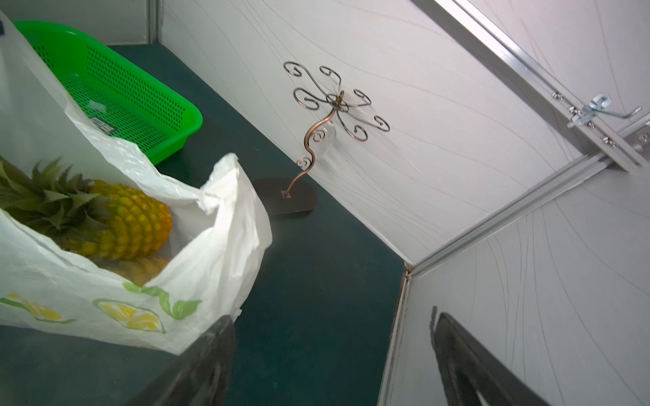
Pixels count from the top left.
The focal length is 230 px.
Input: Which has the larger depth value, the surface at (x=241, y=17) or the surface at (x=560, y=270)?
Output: surface at (x=241, y=17)
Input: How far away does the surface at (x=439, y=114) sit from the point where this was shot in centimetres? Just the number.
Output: 57.6
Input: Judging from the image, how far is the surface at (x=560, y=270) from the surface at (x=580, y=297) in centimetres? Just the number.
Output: 6.6
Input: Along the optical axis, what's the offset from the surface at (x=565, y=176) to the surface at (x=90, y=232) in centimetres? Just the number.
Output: -25.8
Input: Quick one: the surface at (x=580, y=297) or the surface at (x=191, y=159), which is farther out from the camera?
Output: surface at (x=191, y=159)
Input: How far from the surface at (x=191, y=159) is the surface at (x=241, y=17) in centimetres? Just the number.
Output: 41.1
